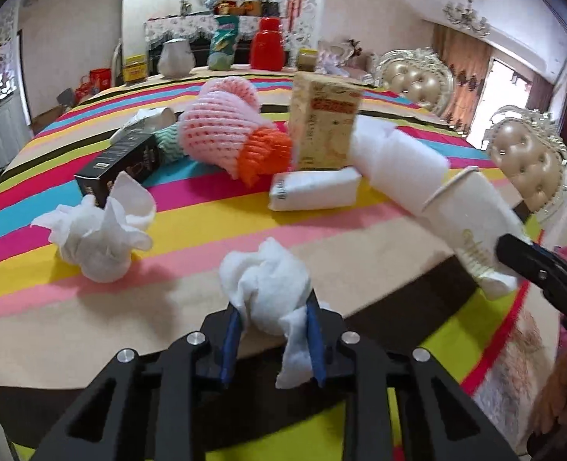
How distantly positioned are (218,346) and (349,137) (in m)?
0.21

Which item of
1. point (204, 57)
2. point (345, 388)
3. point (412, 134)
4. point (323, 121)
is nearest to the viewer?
point (345, 388)

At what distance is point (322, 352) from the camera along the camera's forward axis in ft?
0.24

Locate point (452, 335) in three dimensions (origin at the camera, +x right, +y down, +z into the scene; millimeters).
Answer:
(121, 73, 124)

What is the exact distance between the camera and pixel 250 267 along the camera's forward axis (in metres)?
0.11

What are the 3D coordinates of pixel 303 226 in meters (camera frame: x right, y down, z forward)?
(0.015, -0.003, 0.182)

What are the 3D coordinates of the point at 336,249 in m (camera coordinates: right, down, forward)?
(0.038, 0.014, 0.169)

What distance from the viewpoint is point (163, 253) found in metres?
0.15

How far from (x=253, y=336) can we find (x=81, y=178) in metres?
0.18

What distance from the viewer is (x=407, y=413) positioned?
0.164ft

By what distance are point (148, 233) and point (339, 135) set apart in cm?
18.6

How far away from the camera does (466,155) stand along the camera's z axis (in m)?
0.45

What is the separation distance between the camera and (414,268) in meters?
0.17

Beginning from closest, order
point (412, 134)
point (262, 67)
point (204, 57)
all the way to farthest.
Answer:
point (412, 134) < point (262, 67) < point (204, 57)

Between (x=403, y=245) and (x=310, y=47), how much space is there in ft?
8.73

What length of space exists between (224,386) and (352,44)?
14.075 feet

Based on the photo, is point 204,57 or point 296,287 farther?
point 204,57

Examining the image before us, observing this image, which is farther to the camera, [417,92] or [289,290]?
[417,92]

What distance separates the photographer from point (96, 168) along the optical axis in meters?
0.15

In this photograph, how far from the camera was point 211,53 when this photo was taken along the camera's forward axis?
27.10 inches

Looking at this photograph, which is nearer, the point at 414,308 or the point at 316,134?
the point at 414,308

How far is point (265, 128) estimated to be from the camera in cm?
18.4

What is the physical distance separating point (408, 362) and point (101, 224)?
0.15 metres
